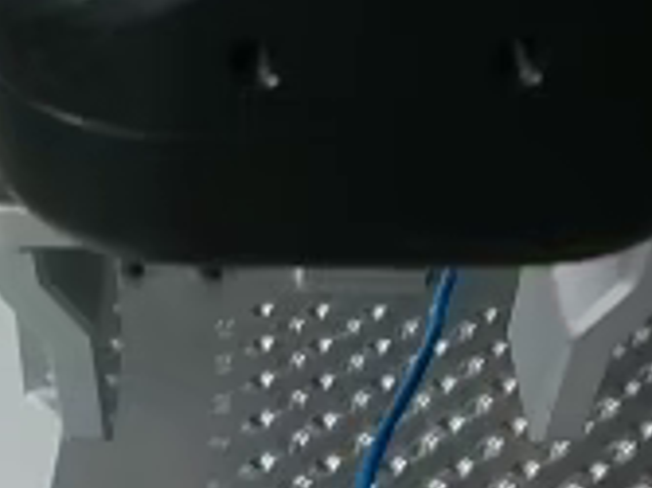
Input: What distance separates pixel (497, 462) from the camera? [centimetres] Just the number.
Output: 36.3
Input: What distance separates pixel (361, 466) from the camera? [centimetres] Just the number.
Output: 35.8
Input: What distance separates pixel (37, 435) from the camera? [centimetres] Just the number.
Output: 39.1
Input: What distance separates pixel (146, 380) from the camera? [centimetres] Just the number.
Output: 38.6
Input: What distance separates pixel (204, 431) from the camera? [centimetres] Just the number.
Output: 36.7
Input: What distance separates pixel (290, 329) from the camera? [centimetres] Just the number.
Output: 41.4
